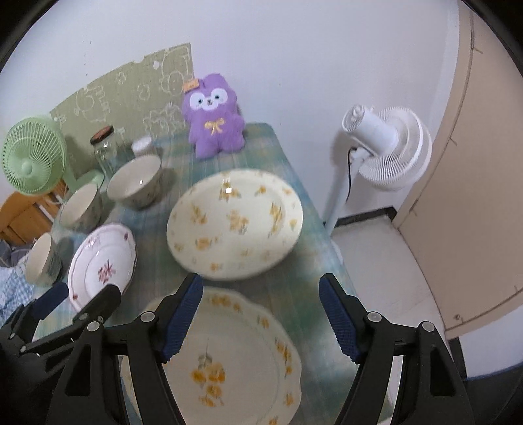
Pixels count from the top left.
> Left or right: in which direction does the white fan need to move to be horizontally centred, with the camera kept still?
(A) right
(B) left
B
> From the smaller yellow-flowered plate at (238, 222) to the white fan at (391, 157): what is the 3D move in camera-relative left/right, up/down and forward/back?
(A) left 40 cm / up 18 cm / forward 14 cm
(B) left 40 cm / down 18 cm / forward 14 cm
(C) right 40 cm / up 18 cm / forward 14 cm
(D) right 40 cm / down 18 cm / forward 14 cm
C
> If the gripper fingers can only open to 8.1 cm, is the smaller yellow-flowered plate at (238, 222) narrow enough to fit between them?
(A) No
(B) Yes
A
